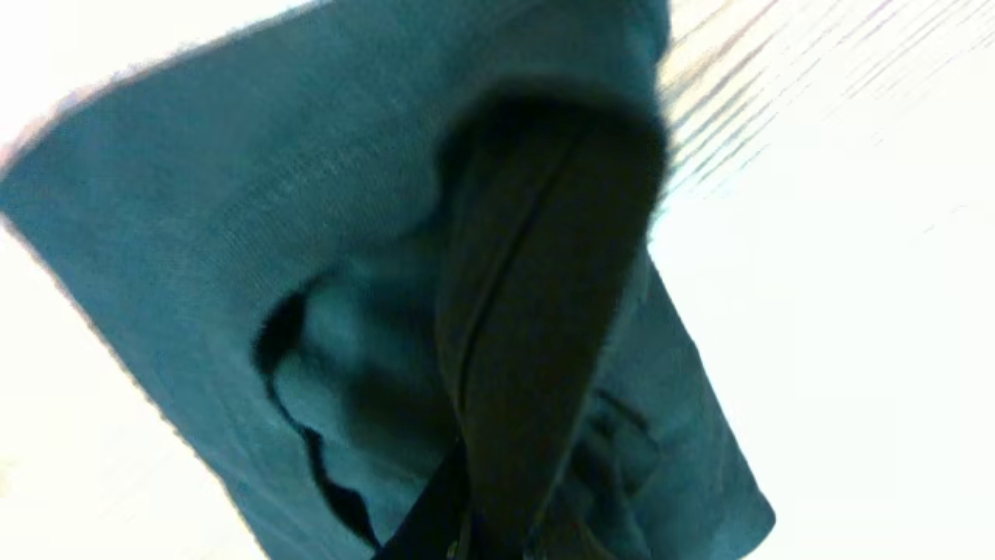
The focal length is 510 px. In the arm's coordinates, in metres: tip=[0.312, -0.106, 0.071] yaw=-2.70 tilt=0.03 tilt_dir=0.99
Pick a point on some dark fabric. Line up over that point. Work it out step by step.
Dark fabric: at (226, 203)
Where the gripper would land: (501, 273)
Error right in the image ≈ -0.084 m
Error up in the image ≈ 0.026 m
Image right, in the arm's axes = (cos(yaw), sin(yaw)) = (cos(-2.70), sin(-2.70)) = (-0.904, -0.427)
Image up, in the arm's axes = (-sin(yaw), cos(yaw)) = (0.427, -0.904)
Move = error right · image right + error up · image up = -0.084 · (-0.904, -0.427) + 0.026 · (0.427, -0.904) = (0.087, 0.012) m
New position = tip + move = (0.312, -0.106) + (0.087, 0.012) = (0.399, -0.094) m
Distance to move = √(0.087² + 0.012²) = 0.088 m
Already lined up (within 0.02 m)? 0.088 ≥ 0.02, so no
